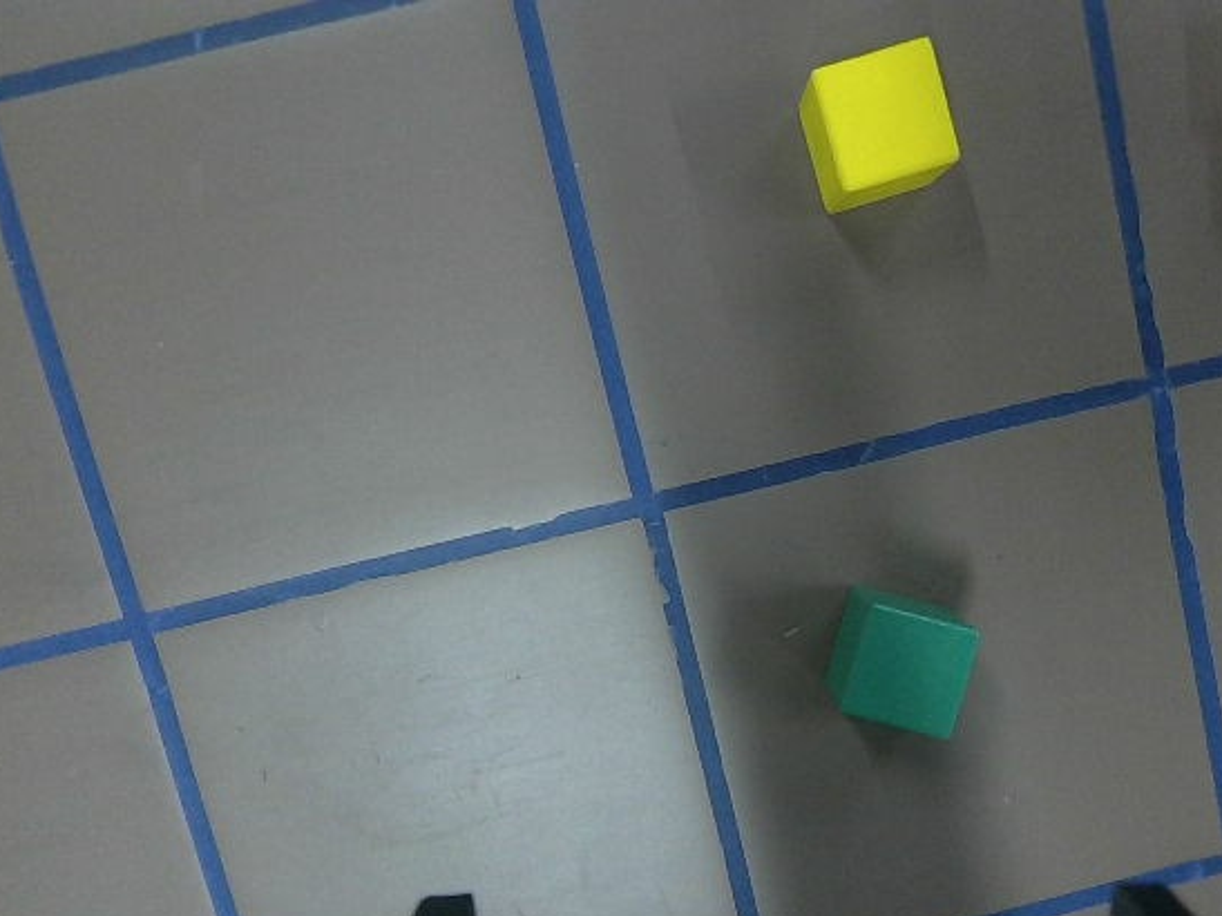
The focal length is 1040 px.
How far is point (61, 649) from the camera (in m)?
0.472
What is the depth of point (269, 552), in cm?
47.1
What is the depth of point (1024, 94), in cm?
46.0
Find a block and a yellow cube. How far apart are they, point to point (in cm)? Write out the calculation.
Block: at (901, 671), depth ≈ 44.0 cm
Yellow cube: at (874, 117), depth ≈ 41.1 cm
Offset across the image ≈ 22.4 cm
Depth offset = 44.0 - 41.1 = 2.9 cm
Distance = √(offset across the image² + depth offset²) = √(22.4² + 2.9²) = 22.6 cm
